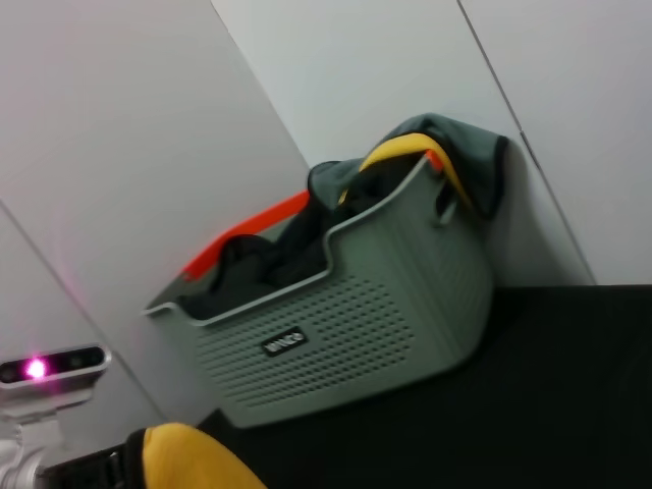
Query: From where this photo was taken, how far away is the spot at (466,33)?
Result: 24.9 inches.
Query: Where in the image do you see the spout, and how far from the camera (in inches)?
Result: Not visible.
